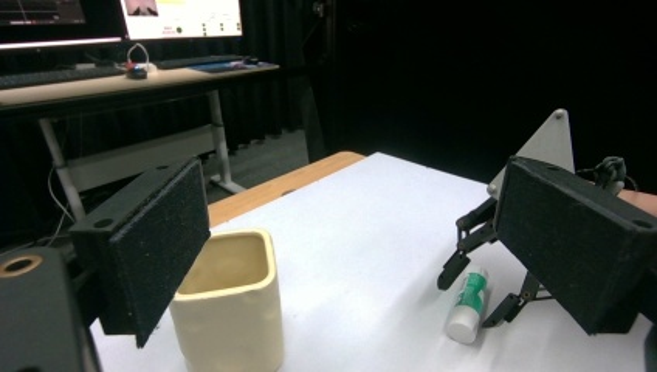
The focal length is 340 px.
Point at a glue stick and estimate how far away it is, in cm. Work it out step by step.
Location: (464, 320)
Edges: (456, 300), (482, 309)
Span in pixels = sqrt((482 - 456)^2 + (309 - 300)^2) = 28 px
Real span ≈ 2.6 cm
Distance from the camera = focal length * real span / span in pixels = 340 * 2.6 / 28 = 31.6 cm
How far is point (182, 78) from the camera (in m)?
1.242
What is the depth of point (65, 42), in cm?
129.0
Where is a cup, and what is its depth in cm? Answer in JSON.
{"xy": [225, 307], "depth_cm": 24.3}
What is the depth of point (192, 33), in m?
1.631
